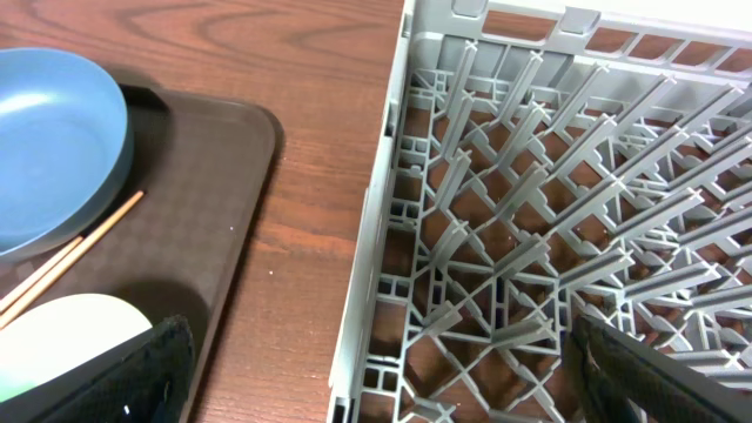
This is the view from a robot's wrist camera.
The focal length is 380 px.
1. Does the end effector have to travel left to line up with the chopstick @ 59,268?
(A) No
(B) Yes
(B)
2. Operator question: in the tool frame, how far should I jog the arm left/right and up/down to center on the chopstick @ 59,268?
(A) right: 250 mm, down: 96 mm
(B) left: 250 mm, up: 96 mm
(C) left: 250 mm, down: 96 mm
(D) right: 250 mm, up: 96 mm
(C)
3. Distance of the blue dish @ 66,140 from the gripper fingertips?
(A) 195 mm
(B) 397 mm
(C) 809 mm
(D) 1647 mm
(B)
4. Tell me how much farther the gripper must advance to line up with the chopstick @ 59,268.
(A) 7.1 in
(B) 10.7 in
(A)
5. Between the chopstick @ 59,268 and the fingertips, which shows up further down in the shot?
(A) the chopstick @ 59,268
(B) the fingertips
(B)
